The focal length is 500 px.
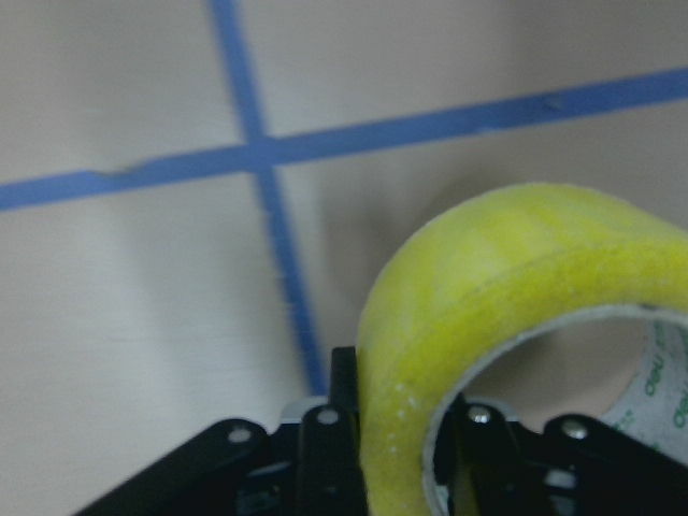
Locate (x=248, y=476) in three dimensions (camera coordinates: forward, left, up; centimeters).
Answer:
(10.2, 2.1, -4.5)

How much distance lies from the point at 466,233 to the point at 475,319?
0.086 feet

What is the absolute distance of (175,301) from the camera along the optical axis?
0.663 ft

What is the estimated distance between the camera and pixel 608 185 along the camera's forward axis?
0.178m

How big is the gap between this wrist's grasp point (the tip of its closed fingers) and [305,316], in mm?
54

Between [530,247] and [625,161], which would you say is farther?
[625,161]

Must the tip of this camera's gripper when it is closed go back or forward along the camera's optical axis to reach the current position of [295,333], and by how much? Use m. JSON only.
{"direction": "forward", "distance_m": 0.045}

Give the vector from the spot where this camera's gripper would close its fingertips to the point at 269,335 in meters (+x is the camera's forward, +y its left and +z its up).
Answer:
(0.046, 0.045, 0.006)

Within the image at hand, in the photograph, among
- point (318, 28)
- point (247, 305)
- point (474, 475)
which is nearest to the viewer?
point (474, 475)

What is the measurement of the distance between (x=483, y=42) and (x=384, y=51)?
0.106ft

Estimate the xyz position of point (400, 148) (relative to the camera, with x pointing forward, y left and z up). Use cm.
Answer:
(17.7, -1.7, 3.8)

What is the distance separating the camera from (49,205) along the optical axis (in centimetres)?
19.1

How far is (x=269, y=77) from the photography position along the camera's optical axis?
17.2 centimetres

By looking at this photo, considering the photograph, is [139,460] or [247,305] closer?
[247,305]

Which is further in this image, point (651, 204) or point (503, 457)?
point (651, 204)

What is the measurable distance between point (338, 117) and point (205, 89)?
0.153 feet

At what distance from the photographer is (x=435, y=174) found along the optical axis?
18.0 centimetres

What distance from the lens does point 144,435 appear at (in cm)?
22.6

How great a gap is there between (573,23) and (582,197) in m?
0.074

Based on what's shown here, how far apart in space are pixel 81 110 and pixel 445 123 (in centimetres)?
12.9

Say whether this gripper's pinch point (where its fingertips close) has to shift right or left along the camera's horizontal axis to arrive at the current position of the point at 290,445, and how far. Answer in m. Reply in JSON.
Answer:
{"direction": "left", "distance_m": 0.024}

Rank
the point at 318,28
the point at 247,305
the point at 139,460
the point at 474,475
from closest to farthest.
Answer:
the point at 474,475 → the point at 318,28 → the point at 247,305 → the point at 139,460

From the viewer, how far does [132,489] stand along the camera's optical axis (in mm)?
89

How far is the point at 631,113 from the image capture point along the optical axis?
0.556 ft

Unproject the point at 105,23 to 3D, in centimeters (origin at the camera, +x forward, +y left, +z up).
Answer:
(16.8, 8.3, 7.8)

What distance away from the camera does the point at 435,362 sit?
105mm

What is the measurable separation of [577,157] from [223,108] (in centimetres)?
12.5
